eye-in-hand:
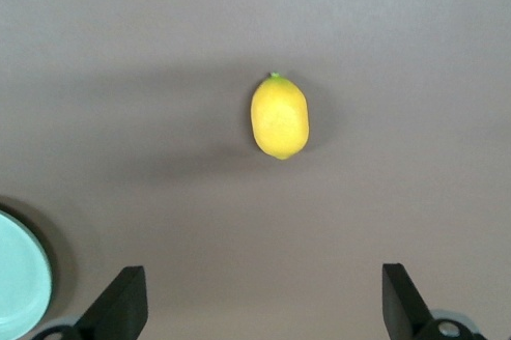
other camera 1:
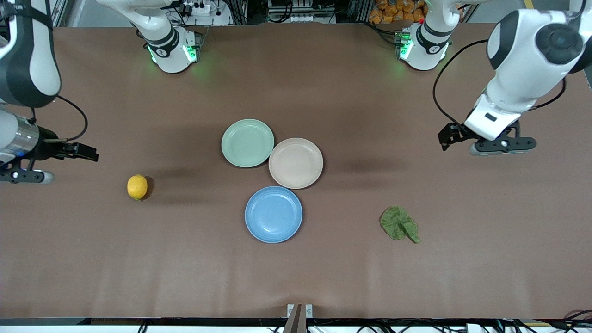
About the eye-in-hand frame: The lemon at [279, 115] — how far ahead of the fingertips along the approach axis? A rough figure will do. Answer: 10 inches.
